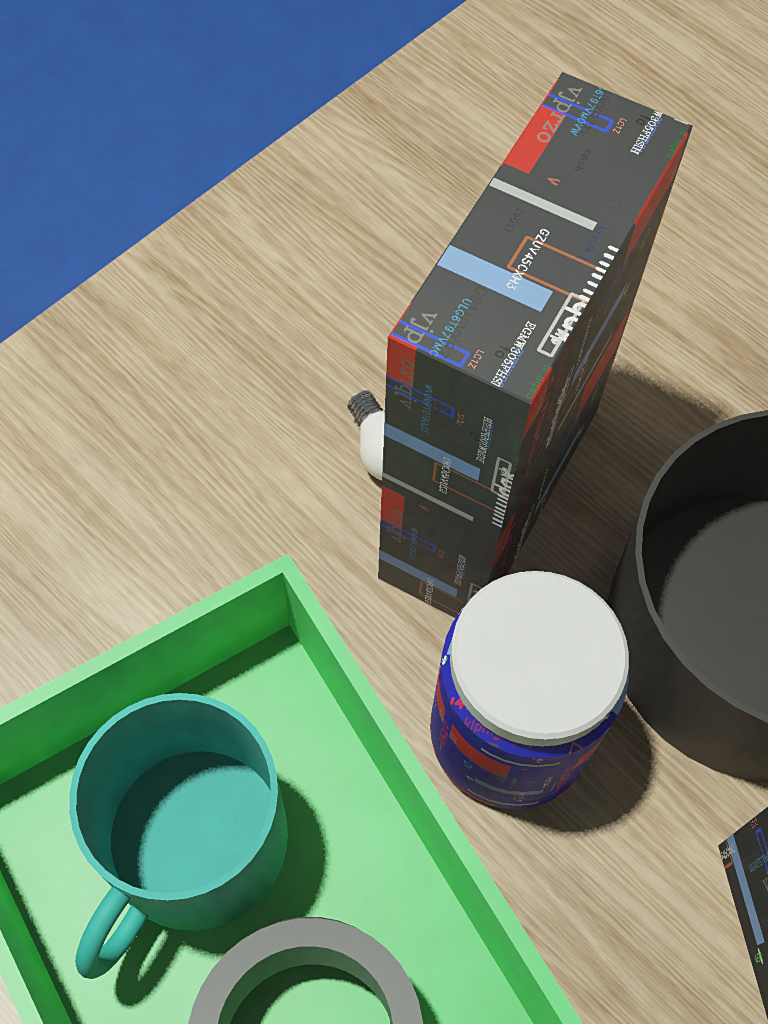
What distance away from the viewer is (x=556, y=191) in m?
0.519

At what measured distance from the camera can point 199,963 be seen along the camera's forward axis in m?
0.609

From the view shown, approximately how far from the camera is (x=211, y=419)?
74.3 cm

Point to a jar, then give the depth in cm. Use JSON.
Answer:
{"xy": [527, 688], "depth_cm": 54.6}

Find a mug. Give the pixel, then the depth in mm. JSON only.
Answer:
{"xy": [175, 820], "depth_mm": 635}

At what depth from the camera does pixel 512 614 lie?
1.840ft

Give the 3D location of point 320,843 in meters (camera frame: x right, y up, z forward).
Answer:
(-0.032, -0.166, 0.635)

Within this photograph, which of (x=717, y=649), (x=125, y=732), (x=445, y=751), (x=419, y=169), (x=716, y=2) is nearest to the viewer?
(x=125, y=732)

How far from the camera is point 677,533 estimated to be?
713 millimetres

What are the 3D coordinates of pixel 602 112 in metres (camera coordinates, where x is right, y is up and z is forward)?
(0.092, 0.169, 0.538)

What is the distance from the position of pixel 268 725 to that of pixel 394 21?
133.5 centimetres

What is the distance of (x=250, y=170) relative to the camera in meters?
0.825

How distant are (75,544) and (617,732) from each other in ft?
1.024

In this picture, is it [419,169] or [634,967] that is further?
[419,169]

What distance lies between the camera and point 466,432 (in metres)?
0.517

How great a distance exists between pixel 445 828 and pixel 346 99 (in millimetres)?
509

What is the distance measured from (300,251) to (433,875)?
0.390 metres

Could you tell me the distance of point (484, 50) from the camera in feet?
2.871

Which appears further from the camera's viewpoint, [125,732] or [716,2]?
[716,2]
